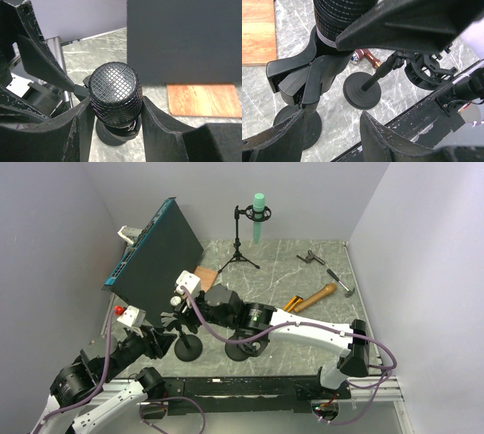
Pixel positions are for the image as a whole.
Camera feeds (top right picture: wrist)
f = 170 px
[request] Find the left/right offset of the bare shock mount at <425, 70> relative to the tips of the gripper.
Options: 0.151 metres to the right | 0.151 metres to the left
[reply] 0.151 metres to the right
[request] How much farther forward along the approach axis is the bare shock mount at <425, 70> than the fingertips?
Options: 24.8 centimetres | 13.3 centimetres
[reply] 13.3 centimetres
